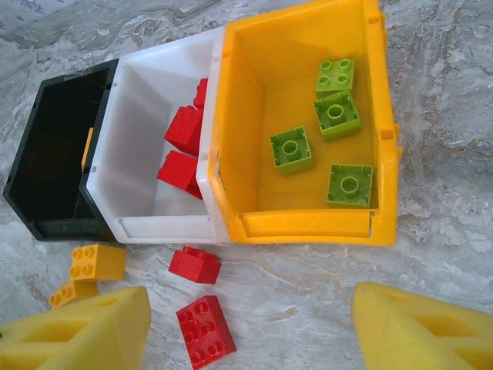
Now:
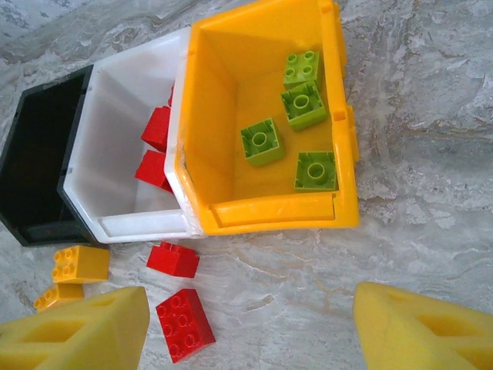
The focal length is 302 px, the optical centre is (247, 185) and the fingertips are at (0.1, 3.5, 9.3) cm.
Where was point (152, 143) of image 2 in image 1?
[175, 144]
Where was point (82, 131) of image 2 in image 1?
[107, 128]
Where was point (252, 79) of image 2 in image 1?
[281, 83]
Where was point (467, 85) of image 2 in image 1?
out of view
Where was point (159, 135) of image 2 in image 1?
[184, 136]
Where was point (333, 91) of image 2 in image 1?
[380, 107]
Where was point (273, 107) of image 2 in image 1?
[303, 114]
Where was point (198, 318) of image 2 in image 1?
[219, 325]
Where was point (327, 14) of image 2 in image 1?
[375, 25]
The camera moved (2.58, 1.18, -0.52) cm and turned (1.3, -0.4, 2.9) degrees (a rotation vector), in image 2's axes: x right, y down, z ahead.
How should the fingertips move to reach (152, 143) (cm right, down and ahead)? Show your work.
Same point in image 1: (175, 144)
Lens distortion: small
Without the rotation = (175, 144) rotated by (-1.3, 0.4, -2.9) degrees = (176, 155)
Shift in x = 176 − 152 = 24 px
Pixels from centre = 176 − 247 = -71 px
Depth = (focal length × move right − pixels from centre × move ahead) ÷ shift = (302 × 2.58 − (-71) × (-0.52)) ÷ 24 = (779.16 − 36.92) ÷ 24 = 742.24 ÷ 24 = 30.9 cm
Right of the camera = (x − centre x) × depth ÷ focal length = (152 − 247) × 30.9 ÷ 302 = -9.7 cm
Down from the camera = (y − centre y) × depth ÷ focal length = (143 − 185) × 30.9 ÷ 302 = -4.3 cm
From the fingertips = (right, down, depth) − fingertips = (-9.7, -4.3, 30.9) − (0.1, 3.5, 9.3) = (-9.8, -7.8, 21.6) cm
Would the fingertips close on that exact spot? no
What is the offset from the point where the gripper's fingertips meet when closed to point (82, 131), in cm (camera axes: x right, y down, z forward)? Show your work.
Same point in image 1: (107, 128)
Lens distortion: small
Without the rotation = (107, 128) rotated by (-1.3, 0.4, -2.9) degrees = (108, 142)
Shift in x = 108 − 82 = 26 px
Pixels from centre = 108 − 247 = -139 px
Depth = (focal length × move right − pixels from centre × move ahead) ÷ shift = (302 × 2.58 − (-139) × (-0.52)) ÷ 26 = (779.16 − 72.28) ÷ 26 = 706.88 ÷ 26 = 27.2 cm
Right of the camera = (x − centre x) × depth ÷ focal length = (82 − 247) × 27.2 ÷ 302 = -14.9 cm
Down from the camera = (y − centre y) × depth ÷ focal length = (131 − 185) × 27.2 ÷ 302 = -4.9 cm
From the fingertips = (right, down, depth) − fingertips = (-14.9, -4.9, 27.2) − (0.1, 3.5, 9.3) = (-15.0, -8.4, 17.9) cm
Would the fingertips close on that exact spot? no
